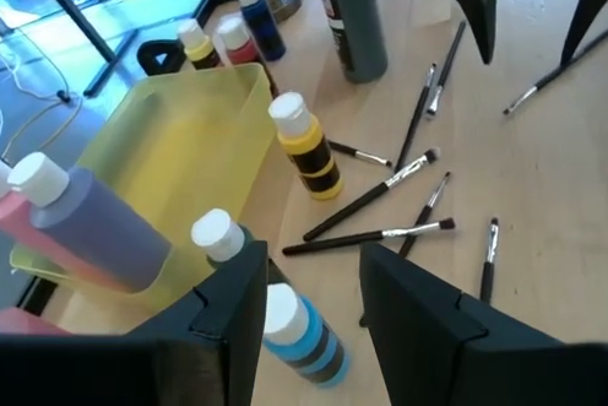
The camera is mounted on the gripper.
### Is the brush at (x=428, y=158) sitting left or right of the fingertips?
right

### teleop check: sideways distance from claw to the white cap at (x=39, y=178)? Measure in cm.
15 left

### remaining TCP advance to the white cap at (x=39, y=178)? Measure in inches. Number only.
5

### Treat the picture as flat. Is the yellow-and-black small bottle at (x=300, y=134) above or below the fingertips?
above

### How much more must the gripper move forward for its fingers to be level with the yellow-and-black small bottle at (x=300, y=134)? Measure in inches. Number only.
8

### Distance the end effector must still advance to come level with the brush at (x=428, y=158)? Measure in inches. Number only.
9

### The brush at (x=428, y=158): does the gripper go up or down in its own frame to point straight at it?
down

